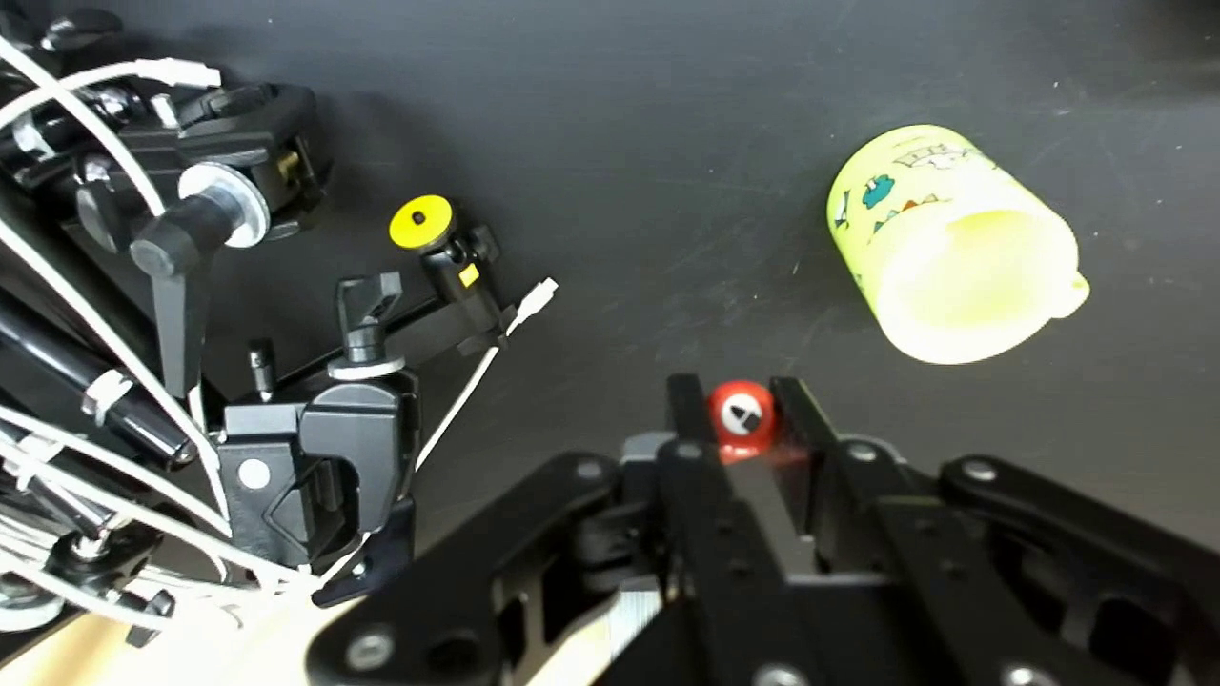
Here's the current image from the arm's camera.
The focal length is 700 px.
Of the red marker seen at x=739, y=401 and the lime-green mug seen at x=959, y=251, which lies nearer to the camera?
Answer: the red marker
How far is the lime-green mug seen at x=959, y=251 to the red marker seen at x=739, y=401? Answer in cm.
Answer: ~26.2 cm
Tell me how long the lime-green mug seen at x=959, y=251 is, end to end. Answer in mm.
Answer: ~124 mm
